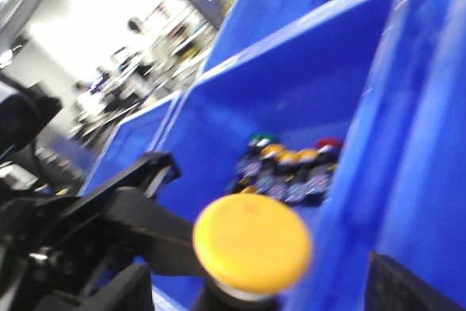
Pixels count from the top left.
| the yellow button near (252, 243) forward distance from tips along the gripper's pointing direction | 0.4 in |
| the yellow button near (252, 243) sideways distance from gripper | 0.1 in left |
